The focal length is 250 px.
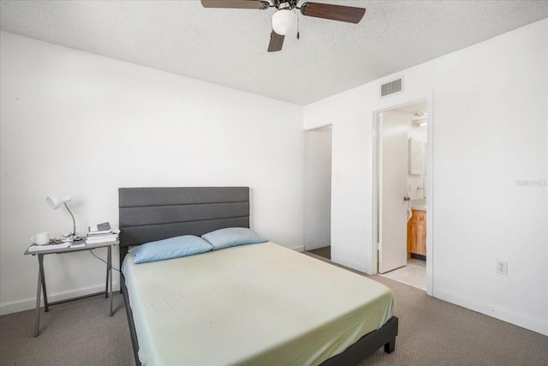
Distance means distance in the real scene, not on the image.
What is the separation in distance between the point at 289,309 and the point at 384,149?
277 centimetres

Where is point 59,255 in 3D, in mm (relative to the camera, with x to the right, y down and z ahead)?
(-2289, 768, 2666)

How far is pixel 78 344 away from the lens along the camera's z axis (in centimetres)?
201

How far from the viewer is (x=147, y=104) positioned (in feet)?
10.2

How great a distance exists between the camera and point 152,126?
316 centimetres

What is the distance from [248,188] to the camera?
387 cm

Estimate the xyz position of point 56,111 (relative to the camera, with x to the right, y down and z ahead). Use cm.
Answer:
(-229, -75, 263)

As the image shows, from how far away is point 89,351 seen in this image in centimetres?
193

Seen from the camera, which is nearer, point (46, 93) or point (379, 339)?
point (379, 339)

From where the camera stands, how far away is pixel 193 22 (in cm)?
221

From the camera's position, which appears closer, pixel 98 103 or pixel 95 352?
pixel 95 352

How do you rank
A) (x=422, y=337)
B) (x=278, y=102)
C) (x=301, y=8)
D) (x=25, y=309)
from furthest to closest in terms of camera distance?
(x=278, y=102), (x=25, y=309), (x=422, y=337), (x=301, y=8)

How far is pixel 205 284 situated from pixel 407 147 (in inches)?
140

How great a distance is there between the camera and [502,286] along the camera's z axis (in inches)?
93.7

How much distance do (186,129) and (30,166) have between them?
164 cm

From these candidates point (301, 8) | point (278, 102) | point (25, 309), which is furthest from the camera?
point (278, 102)

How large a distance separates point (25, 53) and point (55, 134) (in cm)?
81

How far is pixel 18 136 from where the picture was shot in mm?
2471

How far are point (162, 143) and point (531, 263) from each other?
405 cm

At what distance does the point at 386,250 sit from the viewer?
3611 millimetres

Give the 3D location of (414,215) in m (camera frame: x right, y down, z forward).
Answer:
(2.36, 0.54, 4.18)

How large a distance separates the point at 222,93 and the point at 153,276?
2649mm

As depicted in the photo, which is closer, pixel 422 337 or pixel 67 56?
pixel 422 337
